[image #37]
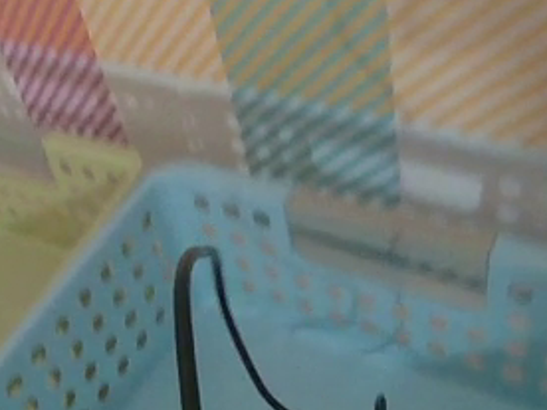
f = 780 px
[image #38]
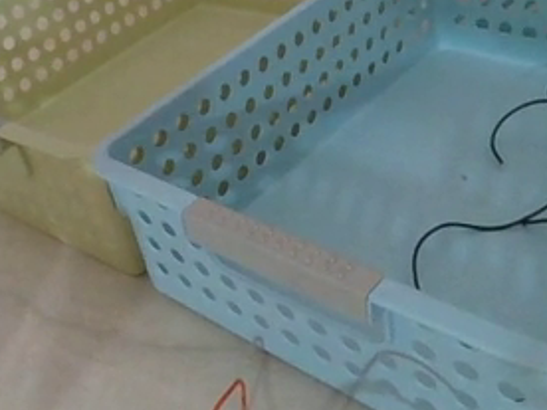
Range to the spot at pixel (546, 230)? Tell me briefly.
Around 14.5 inches.
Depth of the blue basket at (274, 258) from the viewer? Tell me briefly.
Its depth is about 10.2 inches.
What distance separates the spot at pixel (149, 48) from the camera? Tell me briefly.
The depth is 22.8 inches.
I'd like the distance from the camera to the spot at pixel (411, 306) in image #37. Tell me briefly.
12.2 inches, roughly.
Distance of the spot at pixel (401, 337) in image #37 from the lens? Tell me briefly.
12.8 inches, roughly.
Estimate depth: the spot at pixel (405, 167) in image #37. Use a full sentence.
The spot at pixel (405, 167) in image #37 sits about 14.2 inches away.
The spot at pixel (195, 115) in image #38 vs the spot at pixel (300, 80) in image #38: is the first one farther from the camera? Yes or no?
no
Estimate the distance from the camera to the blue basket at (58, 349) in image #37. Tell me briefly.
I'd estimate 11.7 inches.
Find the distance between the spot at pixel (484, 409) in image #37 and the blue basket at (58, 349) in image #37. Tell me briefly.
Straight line: 6.7 inches.
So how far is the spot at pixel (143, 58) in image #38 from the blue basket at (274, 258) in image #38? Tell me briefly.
About 13.7 inches, straight-line.
